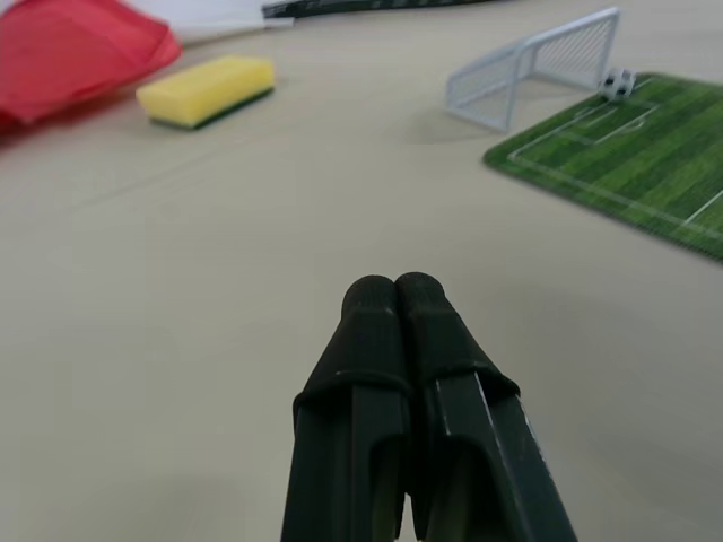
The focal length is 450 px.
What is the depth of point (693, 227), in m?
0.20
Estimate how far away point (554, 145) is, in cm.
27.1
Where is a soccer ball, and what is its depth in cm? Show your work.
Pixel: (618, 84)
Endpoints: (613, 101), (620, 68)
Apparent span = √((620 - 613)² + (101 - 68)²) = 34 px
True span ≈ 2.3 cm
Distance from the camera = focal length × true span / apparent span = 450 × 2.3 / 34 = 30.4 cm
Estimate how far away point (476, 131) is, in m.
0.30
